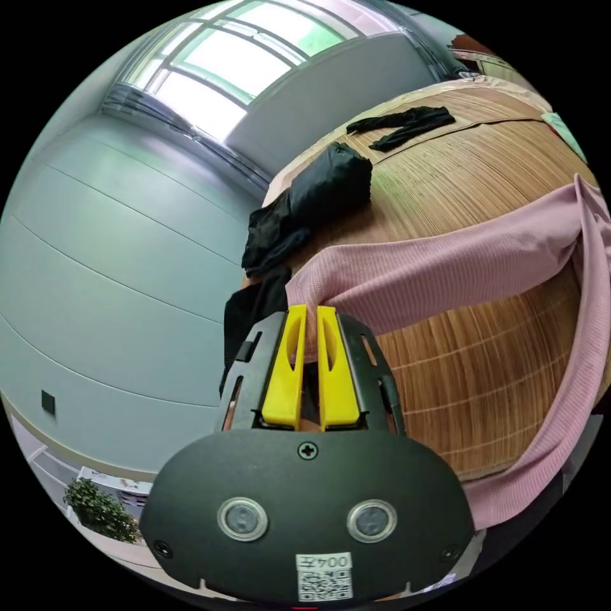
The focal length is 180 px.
What's the depth of pixel (293, 263) in this frame? Reply in plain English.
It's about 57.7 centimetres away.

Please tell me the depth of pixel (373, 236) as seen from the camera. Reply in plain English.
40.1 centimetres.

Depth estimate for pixel (358, 170), please. Reply in plain English.
Pixel (358, 170) sits about 38.5 centimetres away.

Could you estimate how far pixel (389, 217) is from the camera? Reply in plain English.
Its depth is about 38.5 centimetres.

Pixel (445, 392) and pixel (419, 203): which is further from the camera? Reply in plain English.
Pixel (419, 203) is deeper.

